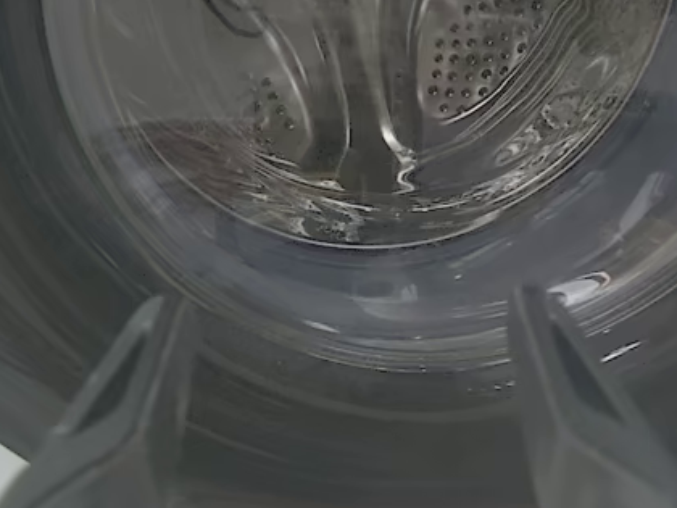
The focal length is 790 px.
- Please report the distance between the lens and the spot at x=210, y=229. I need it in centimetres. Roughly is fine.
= 37
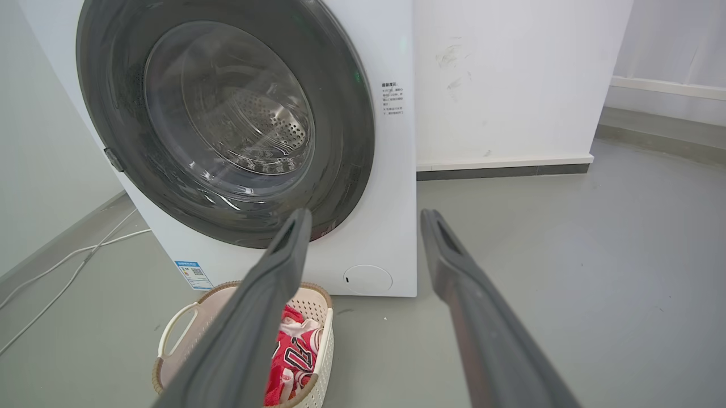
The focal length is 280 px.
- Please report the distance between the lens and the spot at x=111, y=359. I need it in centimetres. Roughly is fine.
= 65
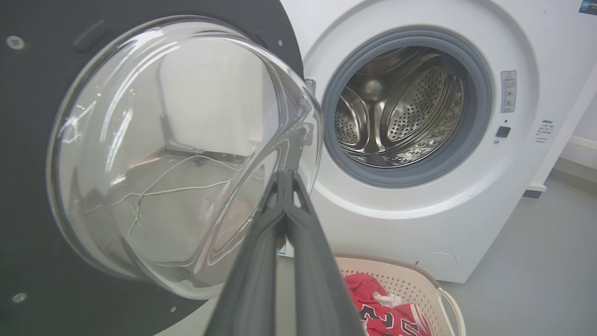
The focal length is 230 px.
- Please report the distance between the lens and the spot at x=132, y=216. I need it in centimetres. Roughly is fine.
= 21
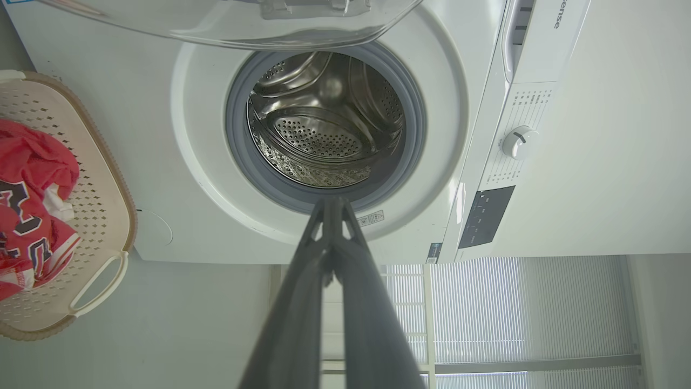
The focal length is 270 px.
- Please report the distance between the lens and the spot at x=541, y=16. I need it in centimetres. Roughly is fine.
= 35
